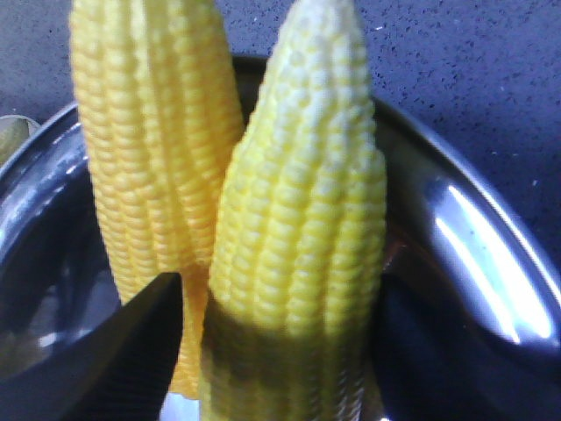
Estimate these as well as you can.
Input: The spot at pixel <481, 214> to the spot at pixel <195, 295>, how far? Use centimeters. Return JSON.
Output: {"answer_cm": 8.2}
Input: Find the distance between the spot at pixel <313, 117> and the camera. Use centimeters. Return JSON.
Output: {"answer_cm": 9.5}
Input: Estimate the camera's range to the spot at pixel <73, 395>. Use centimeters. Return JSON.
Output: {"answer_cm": 6.3}
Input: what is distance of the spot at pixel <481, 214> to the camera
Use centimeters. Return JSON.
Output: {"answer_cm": 10.0}
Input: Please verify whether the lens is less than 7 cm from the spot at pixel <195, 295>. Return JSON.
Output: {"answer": false}
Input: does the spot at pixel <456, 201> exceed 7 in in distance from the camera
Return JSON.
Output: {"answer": false}
